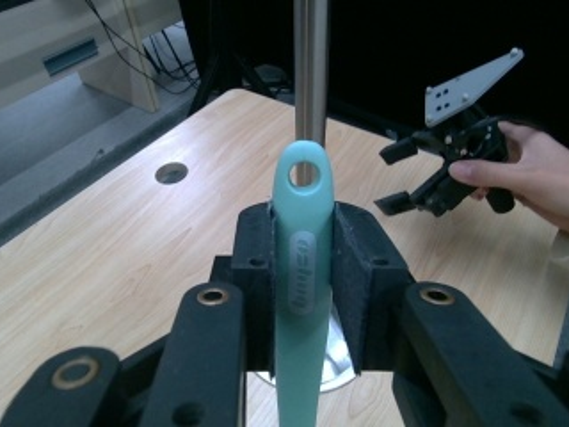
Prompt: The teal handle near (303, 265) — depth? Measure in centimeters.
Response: 11.0

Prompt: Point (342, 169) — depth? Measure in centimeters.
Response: 56.9

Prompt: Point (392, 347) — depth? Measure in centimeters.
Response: 8.0

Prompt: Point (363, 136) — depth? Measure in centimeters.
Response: 62.4

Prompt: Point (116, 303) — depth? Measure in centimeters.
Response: 42.4

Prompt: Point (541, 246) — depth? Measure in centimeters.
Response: 46.8

